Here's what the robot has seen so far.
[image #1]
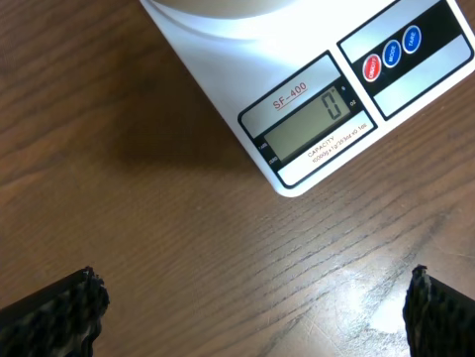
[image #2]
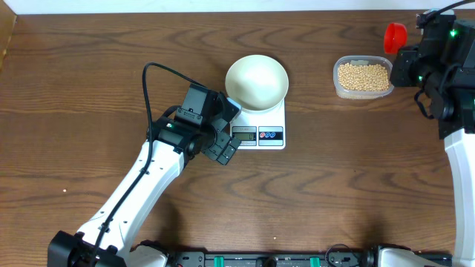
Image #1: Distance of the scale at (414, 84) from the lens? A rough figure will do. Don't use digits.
nineteen centimetres
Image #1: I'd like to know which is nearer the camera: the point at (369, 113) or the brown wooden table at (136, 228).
the point at (369, 113)
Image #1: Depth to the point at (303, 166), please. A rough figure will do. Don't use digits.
nineteen centimetres
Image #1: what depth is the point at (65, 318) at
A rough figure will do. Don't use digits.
eight centimetres
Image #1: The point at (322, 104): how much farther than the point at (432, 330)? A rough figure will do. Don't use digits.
eleven centimetres
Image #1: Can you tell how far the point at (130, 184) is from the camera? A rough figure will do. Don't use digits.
twenty-two centimetres
